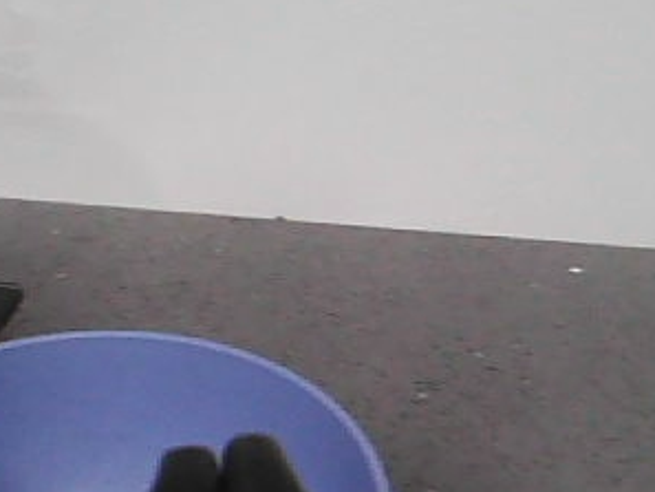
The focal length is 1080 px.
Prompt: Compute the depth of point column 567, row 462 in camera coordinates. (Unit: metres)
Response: 0.397 m

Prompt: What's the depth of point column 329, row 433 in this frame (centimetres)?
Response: 28.9 cm

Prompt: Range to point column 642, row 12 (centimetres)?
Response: 51.8 cm

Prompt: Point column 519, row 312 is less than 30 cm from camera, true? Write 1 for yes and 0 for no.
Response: 0

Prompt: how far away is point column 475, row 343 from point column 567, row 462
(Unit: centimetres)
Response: 8.1 cm

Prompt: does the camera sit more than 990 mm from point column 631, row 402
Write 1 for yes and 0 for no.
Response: 0

